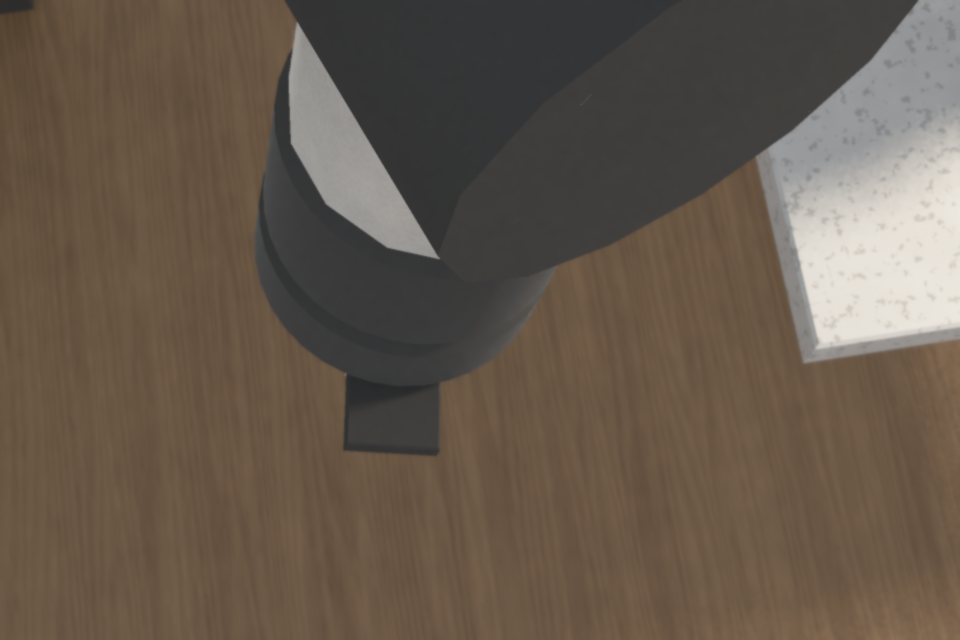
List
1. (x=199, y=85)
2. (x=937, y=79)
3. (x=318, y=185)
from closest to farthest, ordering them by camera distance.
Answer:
(x=318, y=185), (x=937, y=79), (x=199, y=85)

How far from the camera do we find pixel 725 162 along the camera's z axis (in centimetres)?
23.2

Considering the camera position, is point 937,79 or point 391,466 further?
point 391,466

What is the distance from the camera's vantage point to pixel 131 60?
1.608 meters

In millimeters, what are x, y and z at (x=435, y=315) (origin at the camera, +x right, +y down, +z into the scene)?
(-9, -1, 283)

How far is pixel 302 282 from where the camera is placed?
0.294m

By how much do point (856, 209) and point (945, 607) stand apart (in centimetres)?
87.8

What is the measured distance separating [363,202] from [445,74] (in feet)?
0.263

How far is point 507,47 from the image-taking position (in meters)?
0.168

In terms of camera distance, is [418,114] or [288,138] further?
[288,138]

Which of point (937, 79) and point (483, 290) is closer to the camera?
point (483, 290)

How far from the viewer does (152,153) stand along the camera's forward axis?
5.166ft

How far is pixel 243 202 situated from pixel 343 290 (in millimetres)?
1302

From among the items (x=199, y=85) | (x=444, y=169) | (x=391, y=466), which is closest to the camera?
(x=444, y=169)

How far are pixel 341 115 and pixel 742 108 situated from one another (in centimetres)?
6.8

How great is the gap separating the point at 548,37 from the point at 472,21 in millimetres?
11

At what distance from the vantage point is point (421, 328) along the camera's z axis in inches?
11.40

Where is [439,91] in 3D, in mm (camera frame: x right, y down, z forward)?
(-5, -29, 178)

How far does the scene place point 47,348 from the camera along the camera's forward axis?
1511mm

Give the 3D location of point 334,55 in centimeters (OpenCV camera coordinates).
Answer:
(-2.1, -3.8, 19.8)

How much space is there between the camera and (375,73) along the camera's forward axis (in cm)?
18.7

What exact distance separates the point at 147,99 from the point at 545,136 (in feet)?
4.883

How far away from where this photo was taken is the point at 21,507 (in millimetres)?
1462
